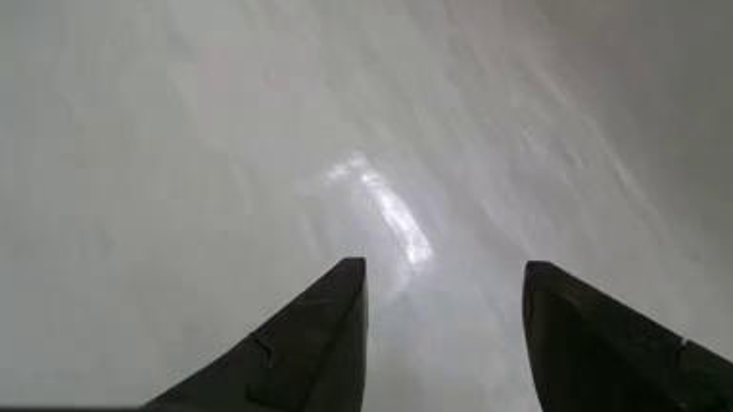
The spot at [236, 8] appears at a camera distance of 21.6 centimeters.
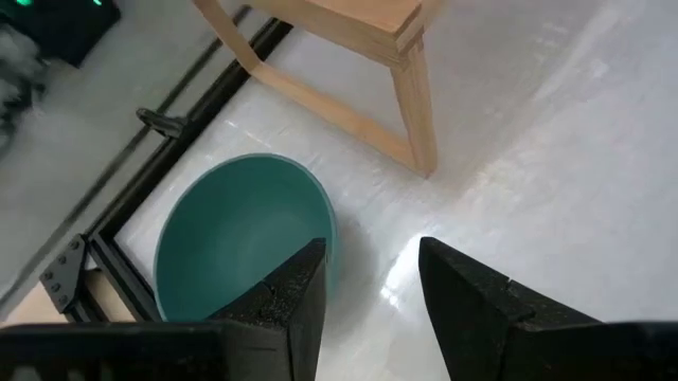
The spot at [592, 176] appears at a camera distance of 25.9 centimeters.
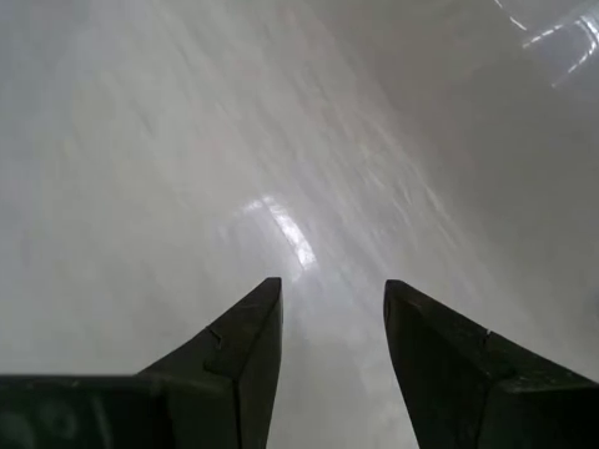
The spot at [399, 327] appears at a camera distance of 9.2 centimeters.
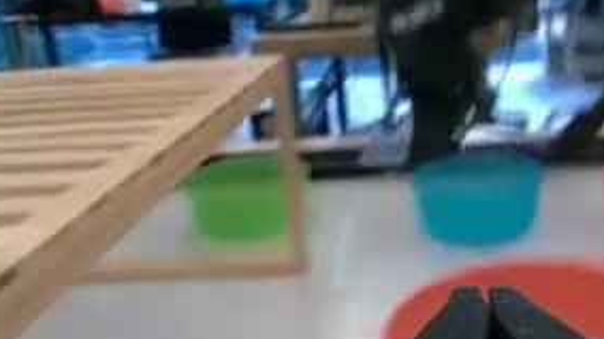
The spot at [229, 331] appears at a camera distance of 49.7 centimeters.
